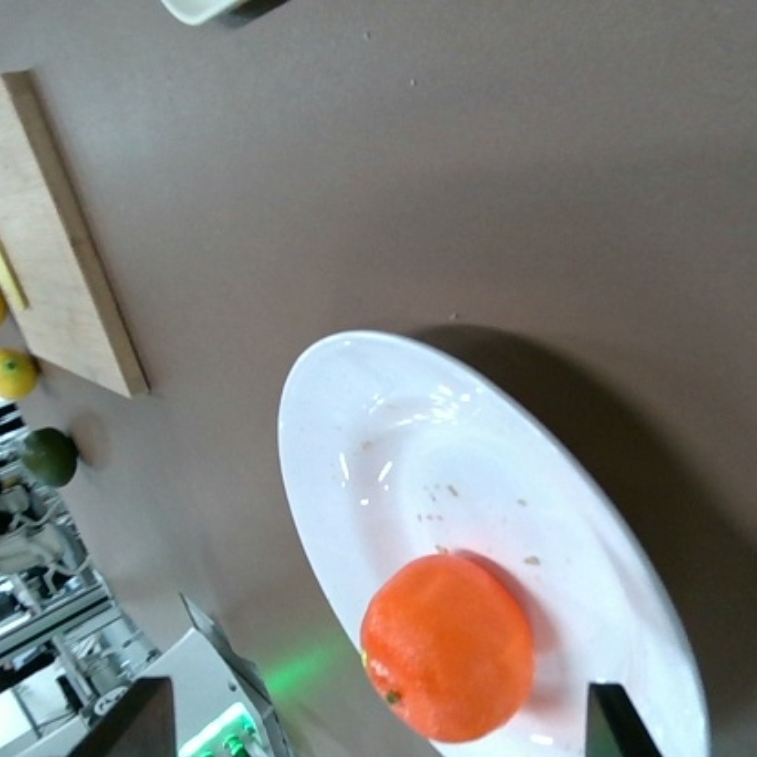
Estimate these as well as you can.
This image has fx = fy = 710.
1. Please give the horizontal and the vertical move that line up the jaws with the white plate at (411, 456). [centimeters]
Right: 0.3 centimeters / up: 3.8 centimeters
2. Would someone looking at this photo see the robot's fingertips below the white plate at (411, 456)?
Yes
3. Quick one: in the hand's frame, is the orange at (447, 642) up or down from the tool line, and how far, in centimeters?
Down: 2.5 centimeters
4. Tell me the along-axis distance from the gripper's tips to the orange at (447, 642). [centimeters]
~9.3 centimeters
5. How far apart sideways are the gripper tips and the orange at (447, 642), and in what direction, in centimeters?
Right: 1.7 centimeters
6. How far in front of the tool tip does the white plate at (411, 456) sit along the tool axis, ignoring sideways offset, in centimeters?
~13.3 centimeters
